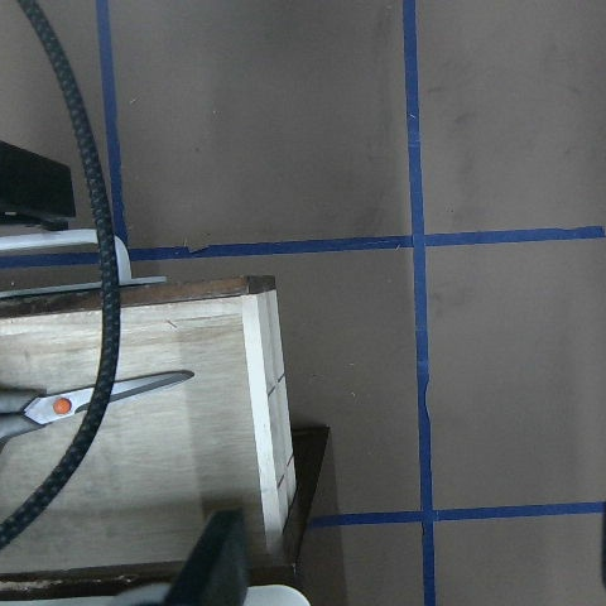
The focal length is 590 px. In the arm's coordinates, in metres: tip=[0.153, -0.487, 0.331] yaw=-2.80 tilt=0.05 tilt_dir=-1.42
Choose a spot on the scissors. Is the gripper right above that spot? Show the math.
Scissors: at (1, 413)
Going straight down, the gripper lands at: (390, 353)
Offset right in the image ≈ -0.245 m
Offset up in the image ≈ -0.016 m
Image right, in the arm's axes = (cos(yaw), sin(yaw)) = (cos(-2.80), sin(-2.80)) = (-0.942, -0.335)
Image up, in the arm's axes = (-sin(yaw), cos(yaw)) = (0.335, -0.942)
Move = offset right * image right + offset up * image up = -0.245 * (-0.942, -0.335) + (-0.016) * (0.335, -0.942) = (0.225, 0.097) m
Goal = tip + move = (0.153, -0.487) + (0.225, 0.097) = (0.378, -0.390) m
Distance to move = sqrt(0.225^2 + 0.097^2) = 0.245 m
Lined up (within 0.02 m)? 0.245 >= 0.02, so no
